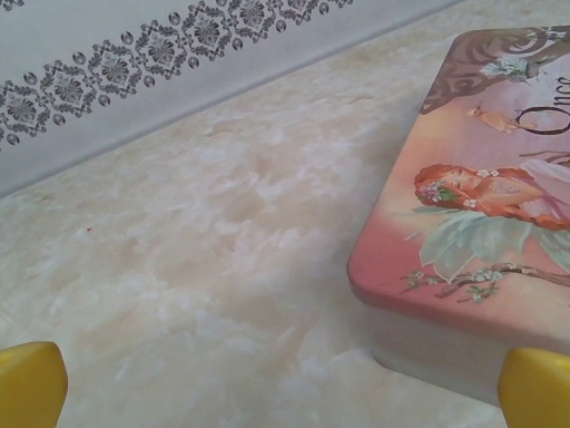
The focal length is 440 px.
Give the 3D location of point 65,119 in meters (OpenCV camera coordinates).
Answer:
(-0.271, -0.116, 0.530)

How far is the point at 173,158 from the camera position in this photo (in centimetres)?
47.6

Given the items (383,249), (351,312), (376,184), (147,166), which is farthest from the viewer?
(147,166)

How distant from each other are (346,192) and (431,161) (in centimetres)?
12.9

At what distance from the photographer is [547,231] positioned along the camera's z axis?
0.19 metres

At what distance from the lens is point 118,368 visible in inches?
11.97

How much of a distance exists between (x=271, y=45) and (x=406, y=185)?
1.283 ft

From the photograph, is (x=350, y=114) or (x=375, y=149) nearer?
(x=375, y=149)

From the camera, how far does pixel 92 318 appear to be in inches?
13.54

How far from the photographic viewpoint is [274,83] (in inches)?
21.13

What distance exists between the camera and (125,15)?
1.597ft

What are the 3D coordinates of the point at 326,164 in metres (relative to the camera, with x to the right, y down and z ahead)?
(0.038, -0.045, 0.400)

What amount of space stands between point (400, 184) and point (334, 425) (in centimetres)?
13.6

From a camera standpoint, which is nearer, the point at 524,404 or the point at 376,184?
the point at 524,404

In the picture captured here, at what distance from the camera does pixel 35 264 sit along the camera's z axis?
412mm

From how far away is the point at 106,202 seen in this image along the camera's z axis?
1.482 ft

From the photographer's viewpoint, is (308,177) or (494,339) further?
(308,177)

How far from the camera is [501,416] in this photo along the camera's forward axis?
22.3 cm

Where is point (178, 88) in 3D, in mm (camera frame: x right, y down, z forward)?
(-136, -160, 554)

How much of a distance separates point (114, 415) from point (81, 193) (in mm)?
274

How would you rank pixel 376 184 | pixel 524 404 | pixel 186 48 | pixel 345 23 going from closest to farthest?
pixel 524 404 → pixel 376 184 → pixel 186 48 → pixel 345 23

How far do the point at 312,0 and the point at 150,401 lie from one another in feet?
1.59

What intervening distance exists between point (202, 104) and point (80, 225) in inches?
9.01
